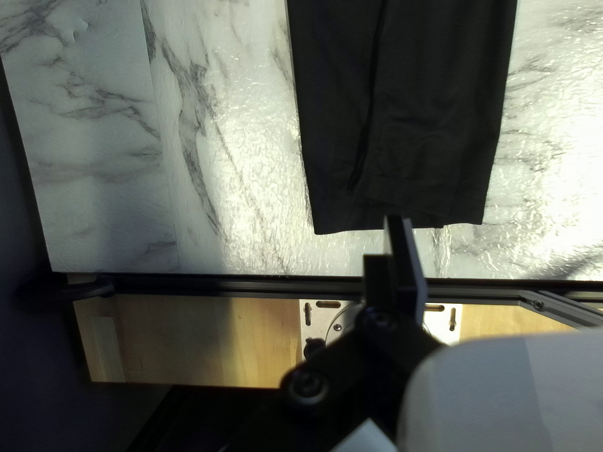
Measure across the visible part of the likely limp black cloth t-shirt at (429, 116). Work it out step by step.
Real span ≈ 19.6 cm
Edges: (299, 116), (501, 116)
Apparent span = 501 - 299 = 202 px
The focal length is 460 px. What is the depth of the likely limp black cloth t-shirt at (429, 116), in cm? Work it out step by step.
Depth = focal length · real span / apparent span = 460 · 19.6 / 202 = 44.6 cm
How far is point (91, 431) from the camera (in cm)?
66.2
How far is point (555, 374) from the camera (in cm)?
7.5
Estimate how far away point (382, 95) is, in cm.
44.5
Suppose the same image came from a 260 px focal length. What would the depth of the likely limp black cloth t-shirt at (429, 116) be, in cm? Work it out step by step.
Depth = focal length · real span / apparent span = 260 · 19.6 / 202 = 25.2 cm
